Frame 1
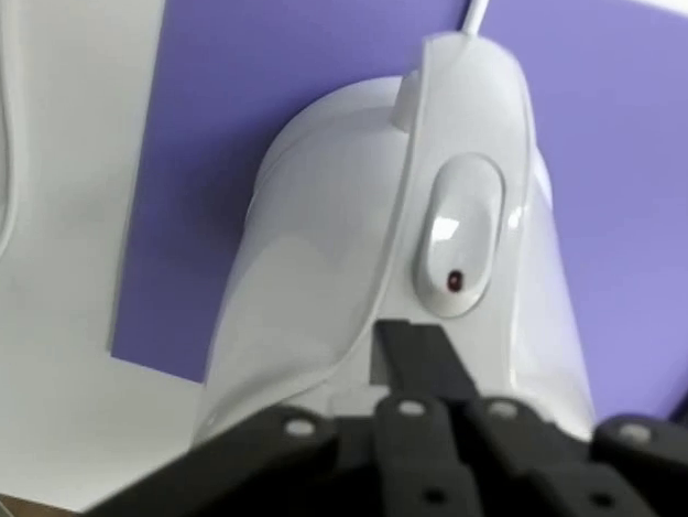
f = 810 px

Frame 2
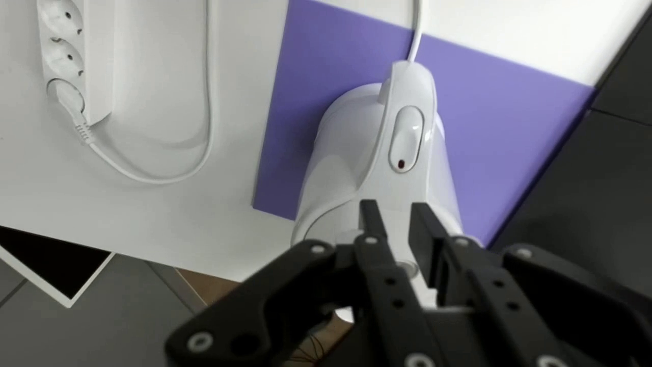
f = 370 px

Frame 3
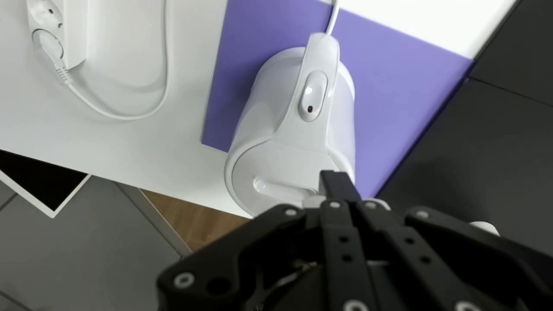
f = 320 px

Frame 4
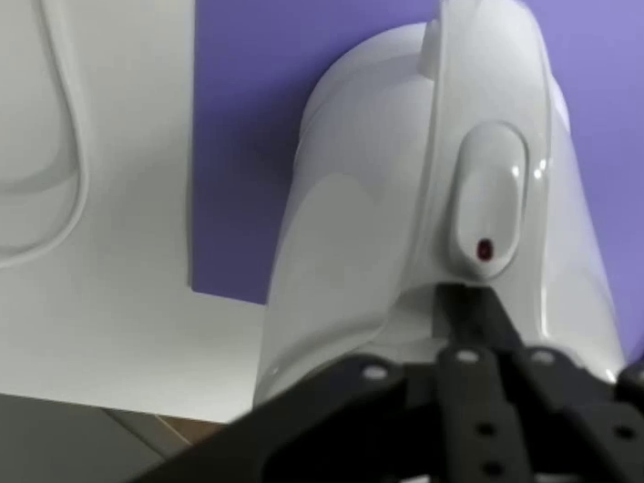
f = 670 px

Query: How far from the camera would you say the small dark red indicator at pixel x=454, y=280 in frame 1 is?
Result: The camera is 198mm from the small dark red indicator at pixel x=454, y=280 in frame 1.
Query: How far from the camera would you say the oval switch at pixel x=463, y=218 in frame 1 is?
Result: Approximately 194mm.
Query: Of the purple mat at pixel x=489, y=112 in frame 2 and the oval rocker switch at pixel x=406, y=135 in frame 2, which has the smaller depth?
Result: The oval rocker switch.
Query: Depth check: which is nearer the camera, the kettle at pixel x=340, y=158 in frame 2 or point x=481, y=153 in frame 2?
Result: the kettle at pixel x=340, y=158 in frame 2
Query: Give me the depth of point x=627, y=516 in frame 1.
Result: Depth: 97mm.
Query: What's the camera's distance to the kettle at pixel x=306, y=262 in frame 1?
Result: Roughly 249mm from the viewpoint.
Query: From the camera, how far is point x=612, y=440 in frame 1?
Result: Depth: 123mm.
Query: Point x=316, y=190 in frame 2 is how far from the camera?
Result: Somewhere near 263mm.
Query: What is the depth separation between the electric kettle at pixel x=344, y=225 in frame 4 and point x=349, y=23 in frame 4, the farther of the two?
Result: Point x=349, y=23 in frame 4 is farther by 90mm.
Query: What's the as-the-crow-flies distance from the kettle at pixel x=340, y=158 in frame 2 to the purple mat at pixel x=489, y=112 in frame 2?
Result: Best guess: 187mm.
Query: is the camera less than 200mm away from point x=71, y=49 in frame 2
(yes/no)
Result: No
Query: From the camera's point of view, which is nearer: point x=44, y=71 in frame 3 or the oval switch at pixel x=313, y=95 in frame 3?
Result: Looks like the oval switch at pixel x=313, y=95 in frame 3.
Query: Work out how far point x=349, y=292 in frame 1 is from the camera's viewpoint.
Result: I'd say 224mm.
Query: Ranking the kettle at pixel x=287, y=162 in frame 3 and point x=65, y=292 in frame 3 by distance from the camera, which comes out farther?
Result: That's point x=65, y=292 in frame 3.
